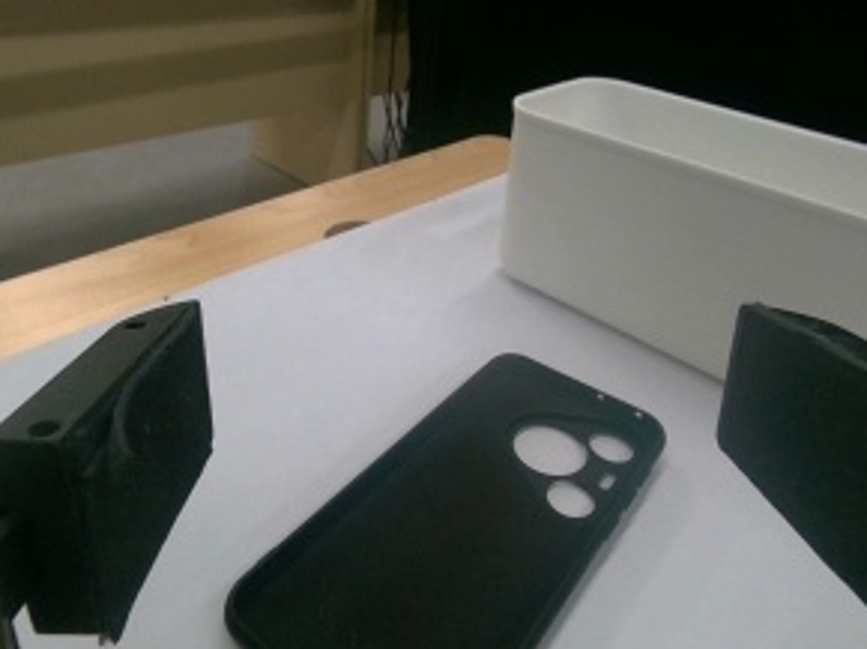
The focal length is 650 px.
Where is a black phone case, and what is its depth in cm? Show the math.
Pixel: (408, 593)
Opposite edges: (383, 457), (540, 638)
Size in the image = sqrt((540 - 383)**2 + (638 - 457)**2) = 240 px
Real size ~ 8.0 cm
Depth = focal length * real size / size in the image = 650 * 8.0 / 240 = 21.7 cm
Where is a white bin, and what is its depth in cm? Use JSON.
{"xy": [689, 210], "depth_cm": 27.0}
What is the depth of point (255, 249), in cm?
41.2
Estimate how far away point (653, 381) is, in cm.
29.6
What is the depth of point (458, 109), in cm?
140.0
